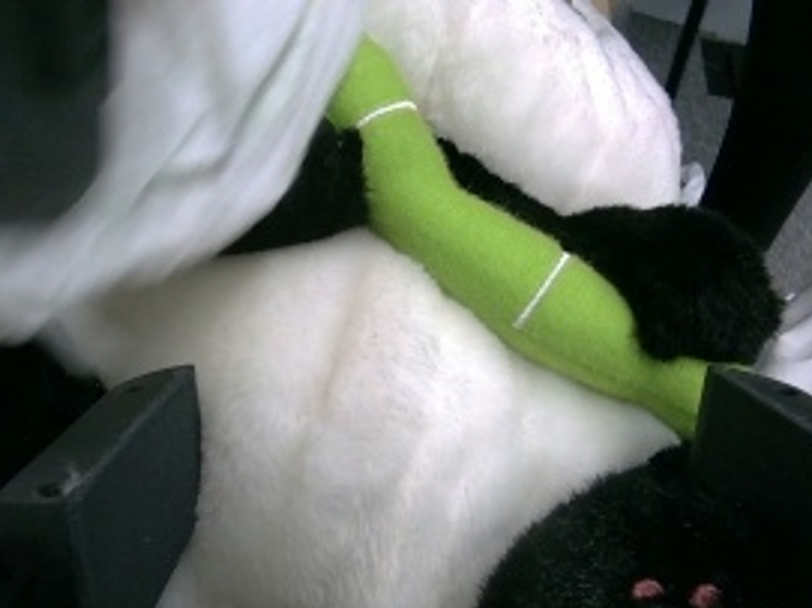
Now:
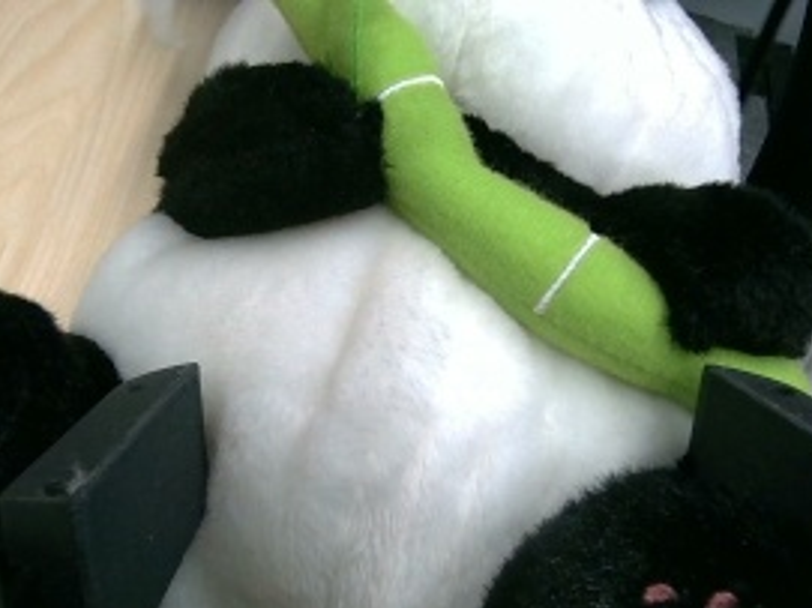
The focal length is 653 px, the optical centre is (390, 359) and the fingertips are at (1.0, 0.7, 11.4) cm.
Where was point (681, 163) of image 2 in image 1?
[634, 186]
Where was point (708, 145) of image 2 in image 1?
[656, 170]
